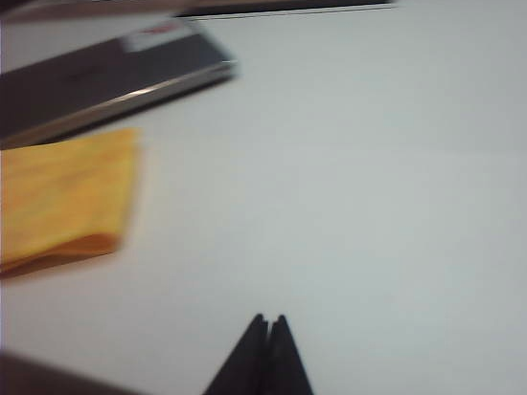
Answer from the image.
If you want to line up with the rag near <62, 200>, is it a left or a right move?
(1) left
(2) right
(1) left
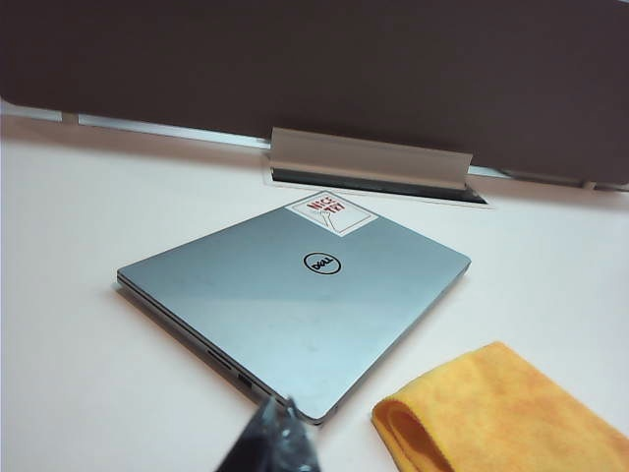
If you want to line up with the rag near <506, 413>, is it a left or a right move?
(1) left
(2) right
(2) right
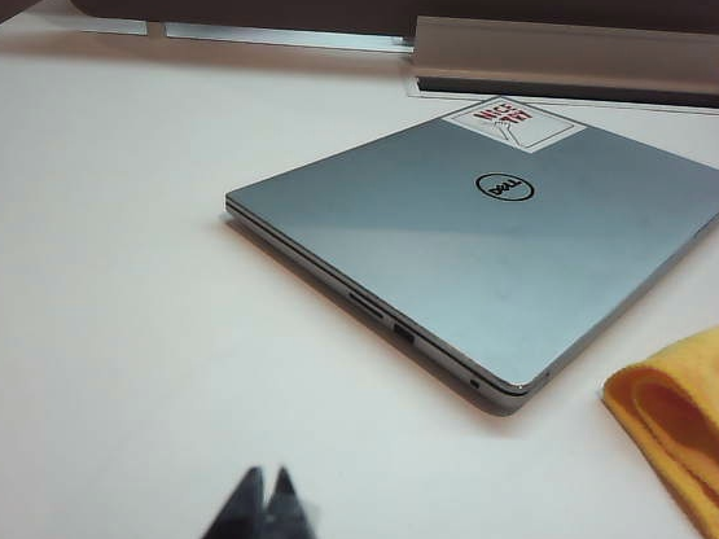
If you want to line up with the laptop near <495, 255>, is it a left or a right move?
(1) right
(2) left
(1) right
